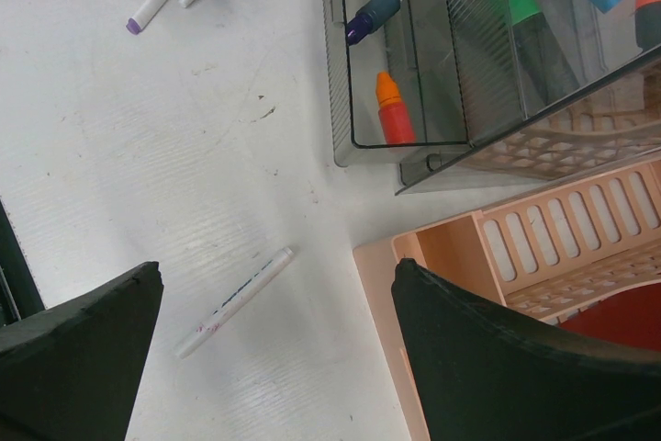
Taking rightward in the camera view as positive, is the sideways position of the purple cap at (359, 25) minus that of the gripper positive or negative? positive
Splitting the image down the middle, would the right piece hold less or more of the peach file rack at (556, 248) than the left piece? more
If this photo were printed and then turned round through a full circle, which side would the peach file rack at (556, 248) be on, right or left? right
An instruction says 'move ___ from the white pen at (270, 270) to reach the orange bottle at (395, 115)' in the camera's view. Which word would make it wrong, left or right? left
